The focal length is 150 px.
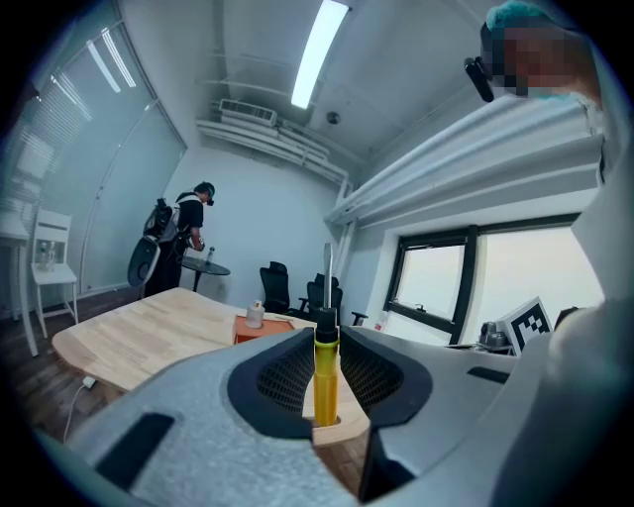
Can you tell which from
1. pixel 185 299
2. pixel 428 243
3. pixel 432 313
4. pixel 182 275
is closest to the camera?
pixel 185 299

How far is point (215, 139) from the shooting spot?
2006 millimetres

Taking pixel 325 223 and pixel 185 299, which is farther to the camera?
pixel 325 223

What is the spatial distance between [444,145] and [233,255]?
2742 millimetres

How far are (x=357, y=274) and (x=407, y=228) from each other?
3.021 feet

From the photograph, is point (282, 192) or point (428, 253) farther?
point (282, 192)

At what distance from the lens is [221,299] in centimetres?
207.7

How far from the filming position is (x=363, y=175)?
2575 millimetres

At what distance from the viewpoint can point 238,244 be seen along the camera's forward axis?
2182 mm

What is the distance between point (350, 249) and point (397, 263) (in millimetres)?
828

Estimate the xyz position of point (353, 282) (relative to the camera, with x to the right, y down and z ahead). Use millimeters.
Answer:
(465, 413, 2100)

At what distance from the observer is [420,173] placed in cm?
100.5

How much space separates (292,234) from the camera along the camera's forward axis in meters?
2.472

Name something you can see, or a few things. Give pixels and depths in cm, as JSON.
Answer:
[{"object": "yellow-handled screwdriver", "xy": [327, 381], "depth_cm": 8.8}]

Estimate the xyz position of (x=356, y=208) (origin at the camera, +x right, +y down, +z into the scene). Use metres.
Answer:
(0.478, -0.617, 1.946)

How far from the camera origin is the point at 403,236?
178.8 centimetres

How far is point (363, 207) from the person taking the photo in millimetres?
1816

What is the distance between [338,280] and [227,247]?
1769mm
